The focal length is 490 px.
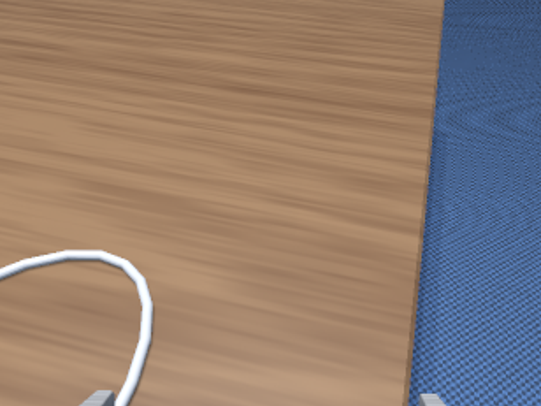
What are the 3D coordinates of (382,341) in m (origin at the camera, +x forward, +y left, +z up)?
(0.173, -0.040, -0.049)

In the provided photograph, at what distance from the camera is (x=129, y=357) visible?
6.80 inches

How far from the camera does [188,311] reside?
0.18 m

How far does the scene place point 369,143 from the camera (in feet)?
0.86

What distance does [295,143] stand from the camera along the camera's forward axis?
26.4 cm

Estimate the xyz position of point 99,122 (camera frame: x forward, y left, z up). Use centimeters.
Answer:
(28.3, 9.5, 4.6)

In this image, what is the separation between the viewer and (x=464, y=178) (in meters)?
1.30

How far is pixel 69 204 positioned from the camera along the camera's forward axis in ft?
0.76

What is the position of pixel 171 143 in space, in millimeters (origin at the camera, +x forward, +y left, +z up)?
(266, 52, 32)

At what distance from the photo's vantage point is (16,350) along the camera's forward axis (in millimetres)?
176

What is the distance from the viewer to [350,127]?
27.5cm

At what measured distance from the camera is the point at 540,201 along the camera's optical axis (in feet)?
4.02
